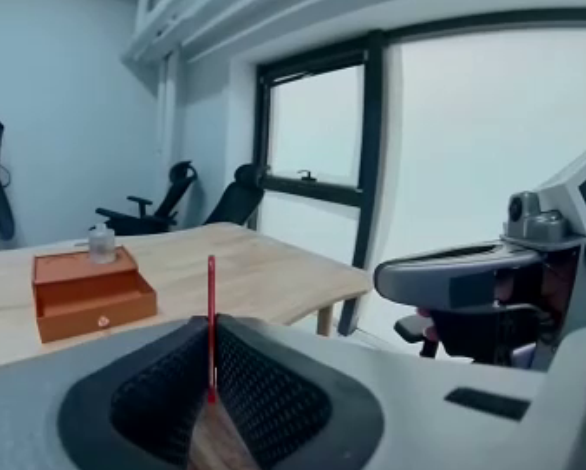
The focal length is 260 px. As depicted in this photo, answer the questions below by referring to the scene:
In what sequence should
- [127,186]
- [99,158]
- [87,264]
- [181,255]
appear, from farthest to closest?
[127,186] > [99,158] > [181,255] > [87,264]

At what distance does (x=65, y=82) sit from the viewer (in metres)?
1.367

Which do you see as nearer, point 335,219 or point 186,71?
point 335,219

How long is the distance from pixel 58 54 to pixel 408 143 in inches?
104.84

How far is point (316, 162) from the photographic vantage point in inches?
66.16

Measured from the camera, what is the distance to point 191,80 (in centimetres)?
185.1

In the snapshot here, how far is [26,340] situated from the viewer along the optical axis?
0.997ft

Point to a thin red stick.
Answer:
[210,300]

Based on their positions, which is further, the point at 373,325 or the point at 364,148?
the point at 373,325

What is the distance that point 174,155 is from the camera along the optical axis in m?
1.991

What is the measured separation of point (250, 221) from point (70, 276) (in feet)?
5.373

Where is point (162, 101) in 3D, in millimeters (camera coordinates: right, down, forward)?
(-1062, -1137, 1833)

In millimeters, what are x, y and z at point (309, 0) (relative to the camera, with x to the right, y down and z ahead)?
(179, -1199, 1094)

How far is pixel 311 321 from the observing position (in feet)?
5.802

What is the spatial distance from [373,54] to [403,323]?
1.242 meters

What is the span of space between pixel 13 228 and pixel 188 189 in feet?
4.596

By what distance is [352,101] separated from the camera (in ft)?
4.722

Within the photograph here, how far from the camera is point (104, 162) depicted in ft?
6.112
